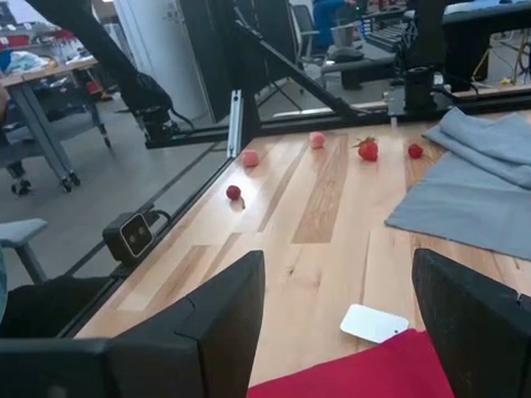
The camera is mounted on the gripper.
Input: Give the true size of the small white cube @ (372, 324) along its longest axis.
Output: My estimate is 0.046 metres.
